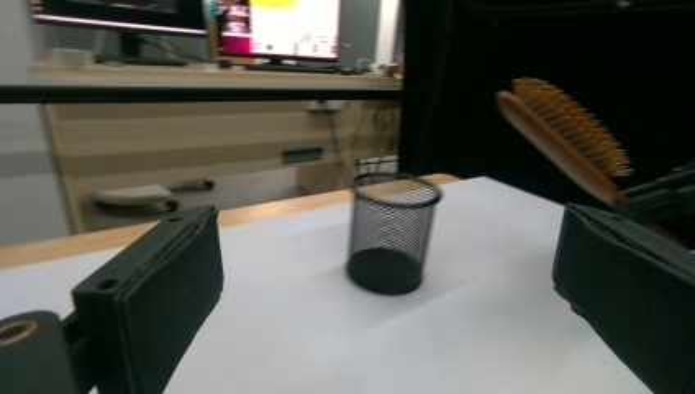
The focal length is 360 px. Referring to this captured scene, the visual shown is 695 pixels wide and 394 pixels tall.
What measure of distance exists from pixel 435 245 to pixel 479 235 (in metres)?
0.077

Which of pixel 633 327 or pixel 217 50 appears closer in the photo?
pixel 633 327

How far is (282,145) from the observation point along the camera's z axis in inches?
63.52

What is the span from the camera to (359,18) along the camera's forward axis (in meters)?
5.002

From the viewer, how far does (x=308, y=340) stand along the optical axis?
0.928ft

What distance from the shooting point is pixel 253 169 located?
1585 millimetres

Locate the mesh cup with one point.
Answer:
(390, 230)

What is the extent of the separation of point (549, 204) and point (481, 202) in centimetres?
12.4

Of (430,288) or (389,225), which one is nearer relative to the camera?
(389,225)

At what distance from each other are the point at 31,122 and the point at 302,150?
95.9cm

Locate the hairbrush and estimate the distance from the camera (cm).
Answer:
[564, 138], 29.3 cm

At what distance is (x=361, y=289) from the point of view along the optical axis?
350 mm

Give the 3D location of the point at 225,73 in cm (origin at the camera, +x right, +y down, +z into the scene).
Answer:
(-47.7, -47.7, 137.0)

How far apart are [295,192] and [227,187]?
431 millimetres

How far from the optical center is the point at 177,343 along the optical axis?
7.1 cm

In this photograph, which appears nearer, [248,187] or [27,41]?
[27,41]

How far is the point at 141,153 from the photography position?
4.299 feet

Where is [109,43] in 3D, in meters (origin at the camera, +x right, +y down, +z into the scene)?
(-1.108, -0.707, 1.629)

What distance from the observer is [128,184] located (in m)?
1.330
